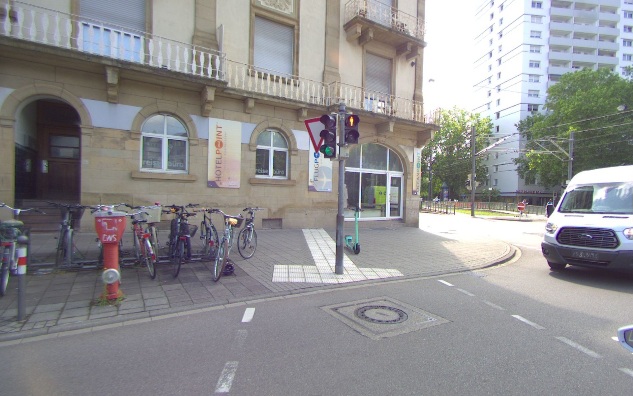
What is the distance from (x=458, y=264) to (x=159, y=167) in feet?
29.7

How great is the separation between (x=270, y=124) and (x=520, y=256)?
898cm

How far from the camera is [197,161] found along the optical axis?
416 inches

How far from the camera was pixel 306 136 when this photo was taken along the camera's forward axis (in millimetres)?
6617

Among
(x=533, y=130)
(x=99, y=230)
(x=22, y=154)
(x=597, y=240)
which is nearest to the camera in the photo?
(x=99, y=230)

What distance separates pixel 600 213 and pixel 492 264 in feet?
7.94

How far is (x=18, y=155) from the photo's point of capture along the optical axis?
34.1ft

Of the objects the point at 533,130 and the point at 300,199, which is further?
the point at 533,130

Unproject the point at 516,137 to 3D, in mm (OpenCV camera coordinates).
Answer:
(38768, -11745, 63572)

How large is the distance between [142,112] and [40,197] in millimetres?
3726

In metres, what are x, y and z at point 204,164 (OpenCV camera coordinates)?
(-3.75, -1.13, 10.67)

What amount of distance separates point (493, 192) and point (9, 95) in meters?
67.0

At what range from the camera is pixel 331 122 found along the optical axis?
662 centimetres

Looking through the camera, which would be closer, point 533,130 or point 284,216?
point 284,216

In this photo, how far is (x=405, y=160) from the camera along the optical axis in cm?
1555

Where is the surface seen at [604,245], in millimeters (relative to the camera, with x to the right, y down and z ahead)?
(5843, 893, 6647)

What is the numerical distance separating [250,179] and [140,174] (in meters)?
3.39

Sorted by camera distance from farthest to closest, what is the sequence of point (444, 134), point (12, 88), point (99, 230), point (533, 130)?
1. point (444, 134)
2. point (533, 130)
3. point (12, 88)
4. point (99, 230)

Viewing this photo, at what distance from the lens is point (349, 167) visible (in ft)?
46.3

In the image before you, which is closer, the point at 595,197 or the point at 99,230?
the point at 99,230

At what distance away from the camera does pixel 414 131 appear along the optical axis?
15763mm

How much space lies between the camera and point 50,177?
10.8 metres

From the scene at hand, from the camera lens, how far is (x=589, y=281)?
643cm
